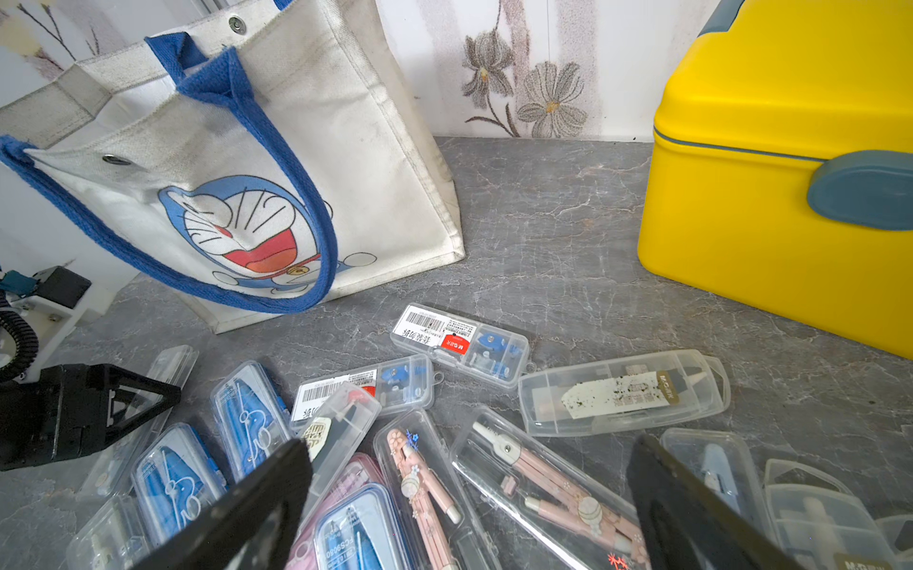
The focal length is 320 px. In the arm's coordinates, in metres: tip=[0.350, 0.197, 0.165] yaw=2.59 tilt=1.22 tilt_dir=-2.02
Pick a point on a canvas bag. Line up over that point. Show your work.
Canvas bag: pixel (264, 185)
Spot straight below the gripper: (527, 532)
Offset right in the image ~ -0.143 m
Offset up in the image ~ 0.171 m
Image right, in the arm's axes = (cos(yaw), sin(yaw)) = (cos(2.59), sin(2.59)) = (-0.852, 0.524)
Image up, in the arm's axes = (-sin(yaw), cos(yaw)) = (-0.524, -0.852)
Move = offset right * image right + offset up * image up = -0.143 * (-0.852, 0.524) + 0.171 * (-0.524, -0.852) = (0.032, -0.221) m
New position = tip + move = (0.350, 0.197) + (0.032, -0.221) = (0.382, -0.024) m
Length of the move = sqrt(0.032**2 + (-0.221)**2) = 0.223 m
Lined up already (within 0.02 m)? 0.223 >= 0.02, so no
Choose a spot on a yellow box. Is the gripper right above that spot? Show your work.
Yellow box: pixel (778, 210)
Spot straight below the gripper: (527, 532)
Offset right in the image ~ 0.168 m
Offset up in the image ~ 0.121 m
Image right, in the arm's axes = (cos(yaw), sin(yaw)) = (cos(2.59), sin(2.59)) = (-0.852, 0.524)
Image up, in the arm's axes = (-sin(yaw), cos(yaw)) = (-0.524, -0.852)
Move = offset right * image right + offset up * image up = 0.168 * (-0.852, 0.524) + 0.121 * (-0.524, -0.852) = (-0.207, -0.015) m
New position = tip + move = (0.350, 0.197) + (-0.207, -0.015) = (0.143, 0.182) m
Length of the move = sqrt((-0.207)**2 + (-0.015)**2) = 0.208 m
Lined up (within 0.02 m)? 0.208 >= 0.02, so no
